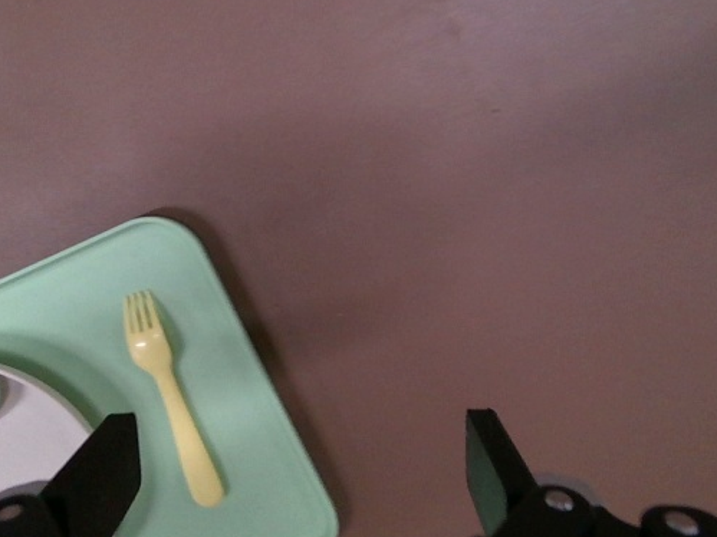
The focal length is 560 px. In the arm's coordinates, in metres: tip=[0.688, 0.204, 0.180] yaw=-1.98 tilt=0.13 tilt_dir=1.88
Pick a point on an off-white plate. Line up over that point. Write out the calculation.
Off-white plate: at (35, 432)
Where the gripper would land: (347, 254)
Offset right in the image ~ -0.215 m
Offset up in the image ~ -0.127 m
Image right, in the arm's axes = (cos(yaw), sin(yaw)) = (cos(-1.98), sin(-1.98)) = (-0.398, -0.917)
Image up, in the arm's axes = (-sin(yaw), cos(yaw)) = (0.917, -0.398)
Move = offset right * image right + offset up * image up = -0.215 * (-0.398, -0.917) + (-0.127) * (0.917, -0.398) = (-0.031, 0.248) m
Target = tip + move = (0.688, 0.204) + (-0.031, 0.248) = (0.657, 0.452) m
Length of the move = sqrt((-0.031)**2 + 0.248**2) = 0.250 m
Lined up before moving (within 0.02 m)? 0.250 >= 0.02, so no
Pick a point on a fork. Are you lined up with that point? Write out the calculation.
Fork: at (150, 349)
Where the gripper would land: (347, 254)
Offset right in the image ~ -0.127 m
Offset up in the image ~ -0.062 m
Image right, in the arm's axes = (cos(yaw), sin(yaw)) = (cos(-1.98), sin(-1.98)) = (-0.398, -0.917)
Image up, in the arm's axes = (-sin(yaw), cos(yaw)) = (0.917, -0.398)
Move = offset right * image right + offset up * image up = -0.127 * (-0.398, -0.917) + (-0.062) * (0.917, -0.398) = (-0.006, 0.141) m
Target = tip + move = (0.688, 0.204) + (-0.006, 0.141) = (0.682, 0.345) m
Length of the move = sqrt((-0.006)**2 + 0.141**2) = 0.141 m
Lined up (within 0.02 m)? 0.141 >= 0.02, so no
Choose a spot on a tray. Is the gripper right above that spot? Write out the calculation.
Tray: at (46, 322)
Where the gripper would land: (347, 254)
Offset right in the image ~ -0.197 m
Offset up in the image ~ -0.046 m
Image right, in the arm's axes = (cos(yaw), sin(yaw)) = (cos(-1.98), sin(-1.98)) = (-0.398, -0.917)
Image up, in the arm's axes = (-sin(yaw), cos(yaw)) = (0.917, -0.398)
Move = offset right * image right + offset up * image up = -0.197 * (-0.398, -0.917) + (-0.046) * (0.917, -0.398) = (0.036, 0.199) m
Target = tip + move = (0.688, 0.204) + (0.036, 0.199) = (0.724, 0.403) m
Length of the move = sqrt(0.036**2 + 0.199**2) = 0.202 m
Lined up (within 0.02 m)? 0.202 >= 0.02, so no
